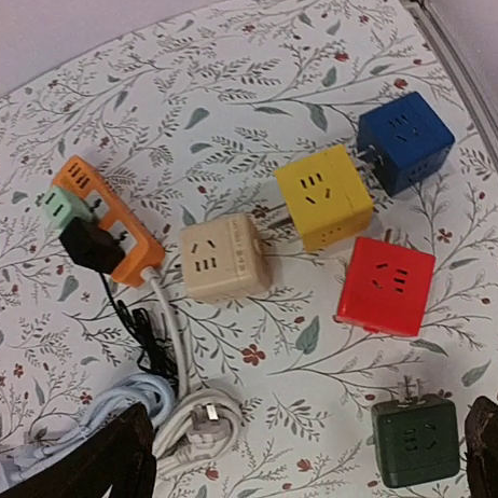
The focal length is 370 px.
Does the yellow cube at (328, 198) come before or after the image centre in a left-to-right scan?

after

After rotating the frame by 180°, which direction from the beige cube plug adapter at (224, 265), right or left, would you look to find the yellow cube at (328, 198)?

left

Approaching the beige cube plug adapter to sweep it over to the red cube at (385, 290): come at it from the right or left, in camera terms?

left

